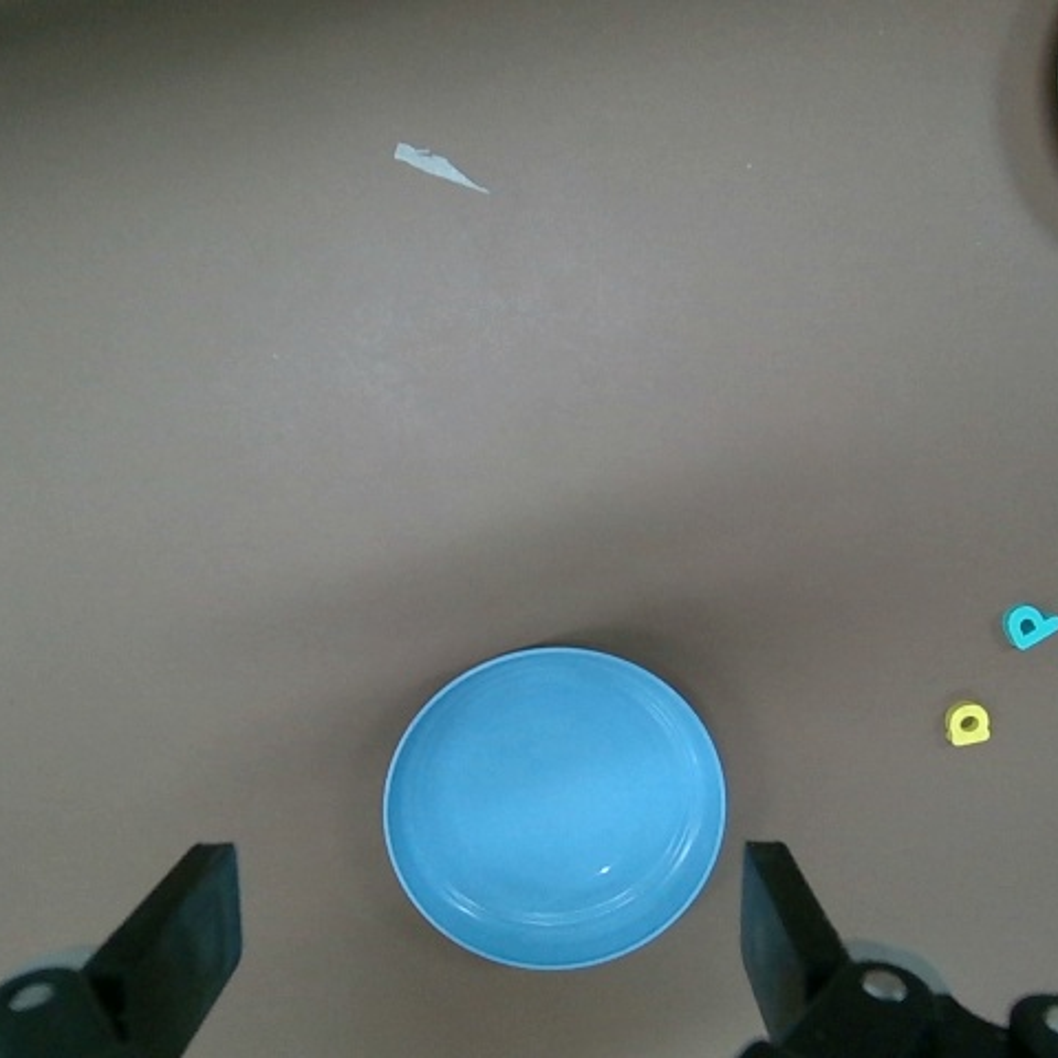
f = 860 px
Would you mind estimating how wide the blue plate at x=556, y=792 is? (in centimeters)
About 19.6 centimeters.
